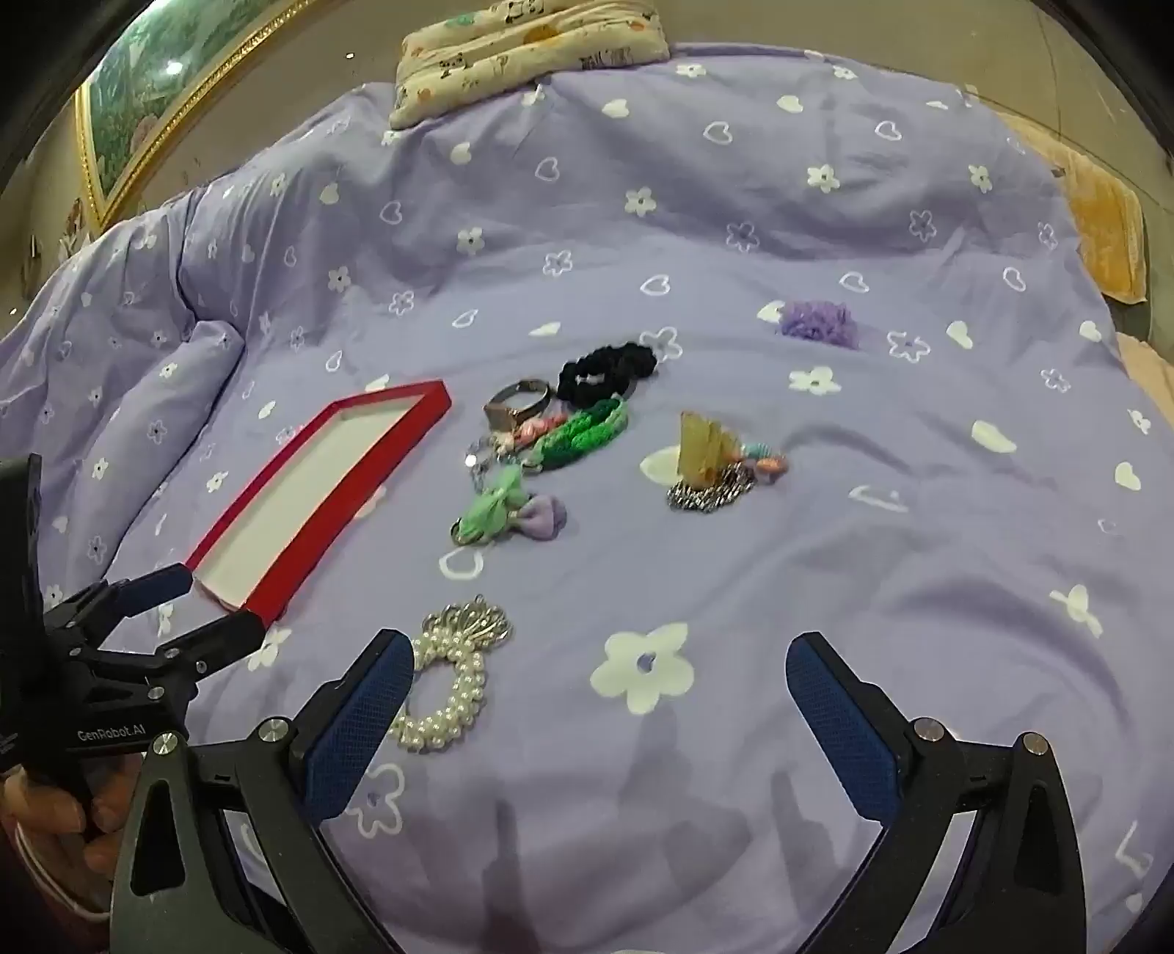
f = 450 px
Q1. depth of the black scrunchie at pixel x=629, y=362
Answer in a sentence.
A1. The black scrunchie at pixel x=629, y=362 lies at roughly 35.6 cm from the camera.

Q2. depth of the lilac bow at pixel x=540, y=518
Answer in a sentence.
A2. The lilac bow at pixel x=540, y=518 lies at roughly 26.9 cm from the camera.

Q3. Determine whether the lilac bow at pixel x=540, y=518 is narrower than 5 cm. (Y/N)
A3. Y

Q4. Let me know the length of the black scrunchie at pixel x=629, y=362. Answer in a sentence.
A4. The longest side of the black scrunchie at pixel x=629, y=362 is approximately 8.5 cm.

